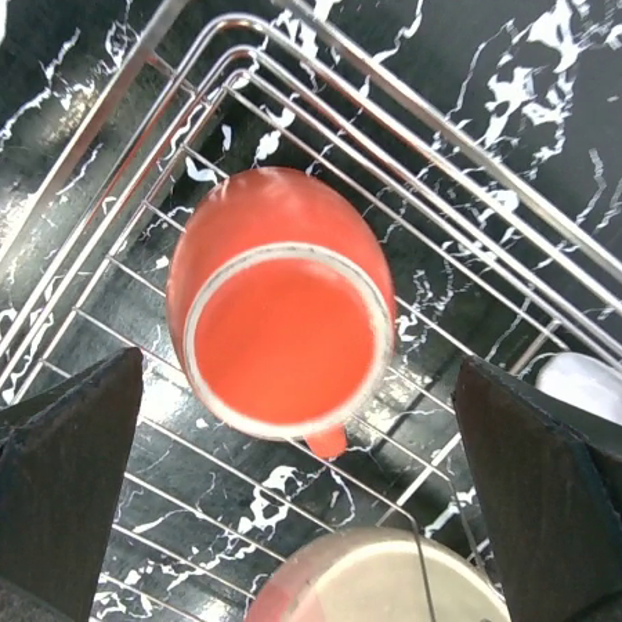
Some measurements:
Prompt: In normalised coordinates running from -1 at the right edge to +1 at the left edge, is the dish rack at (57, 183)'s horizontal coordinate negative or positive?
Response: positive

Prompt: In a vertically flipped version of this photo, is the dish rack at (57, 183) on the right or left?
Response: left

